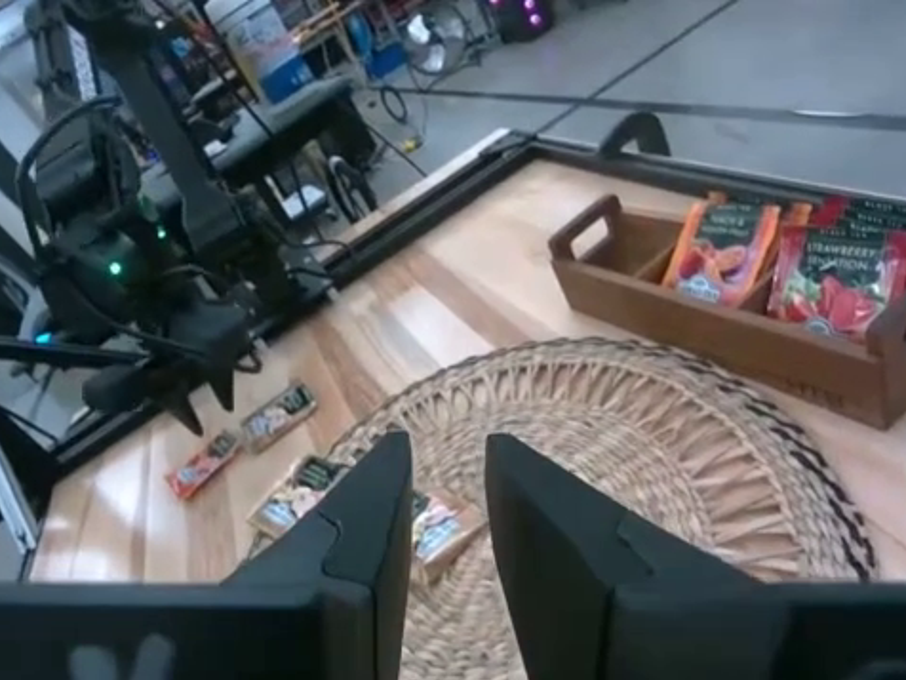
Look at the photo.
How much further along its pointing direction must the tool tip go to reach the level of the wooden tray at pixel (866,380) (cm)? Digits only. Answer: 17.4
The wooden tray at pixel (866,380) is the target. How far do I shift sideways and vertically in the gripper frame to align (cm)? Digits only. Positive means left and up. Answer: -21.9, -6.3
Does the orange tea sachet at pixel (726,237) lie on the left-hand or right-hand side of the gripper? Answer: right
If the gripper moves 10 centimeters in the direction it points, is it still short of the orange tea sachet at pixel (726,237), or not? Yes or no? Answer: Yes.
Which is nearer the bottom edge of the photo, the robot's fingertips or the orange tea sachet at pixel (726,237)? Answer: The robot's fingertips.
